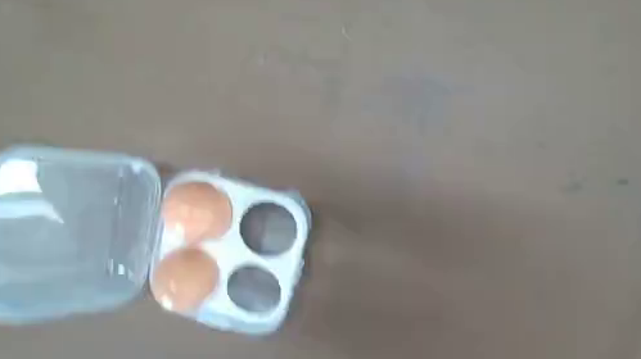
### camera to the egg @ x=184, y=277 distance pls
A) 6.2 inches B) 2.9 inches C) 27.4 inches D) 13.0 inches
D

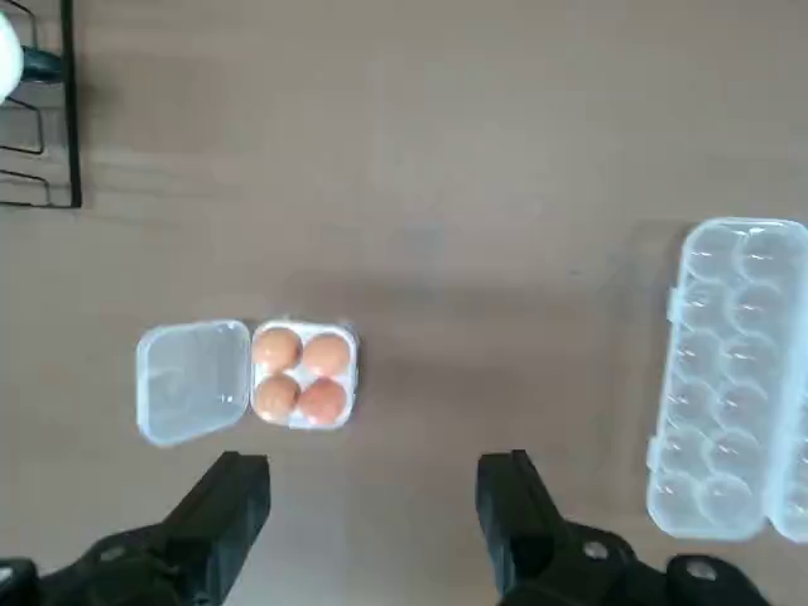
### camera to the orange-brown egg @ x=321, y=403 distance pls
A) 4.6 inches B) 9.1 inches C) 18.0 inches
C

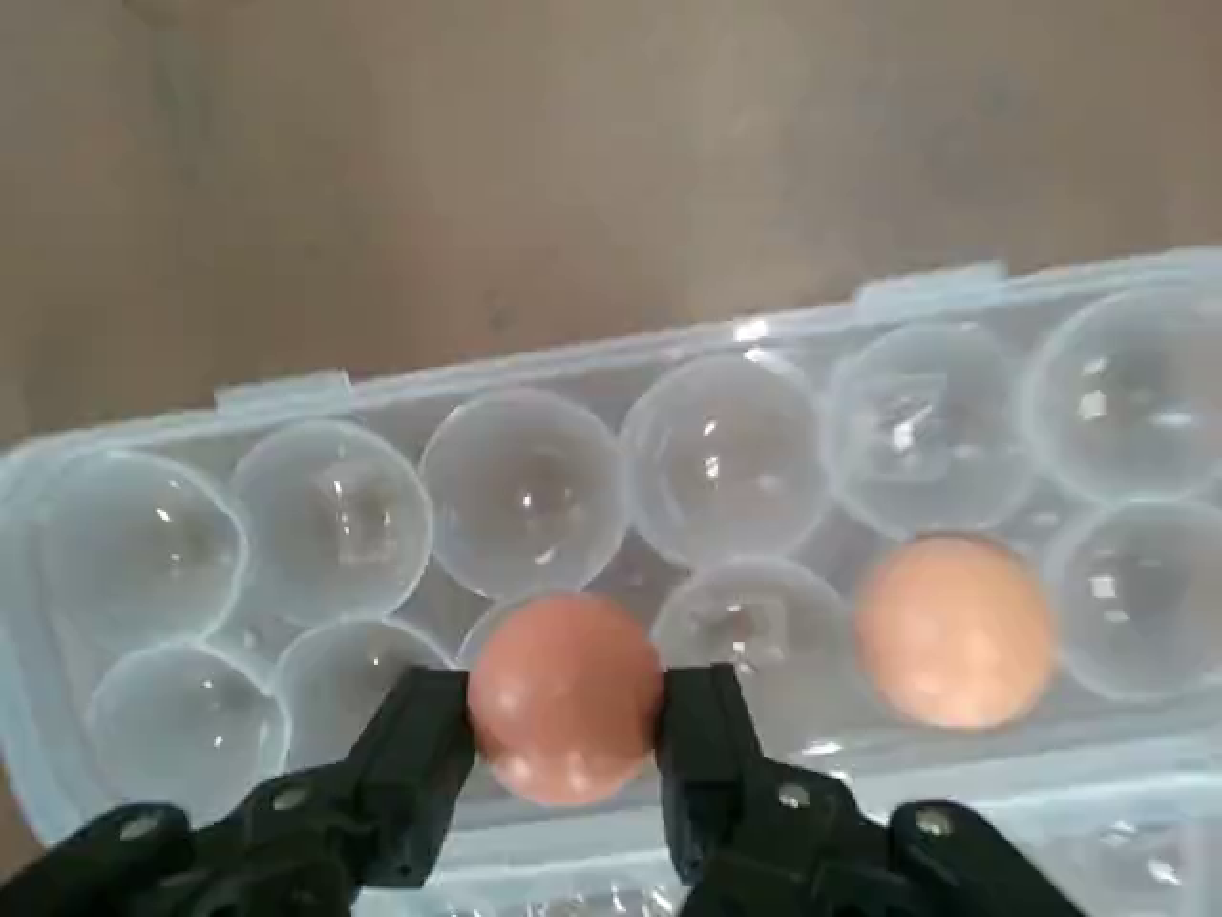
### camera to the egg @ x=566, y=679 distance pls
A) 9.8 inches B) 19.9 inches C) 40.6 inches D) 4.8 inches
D

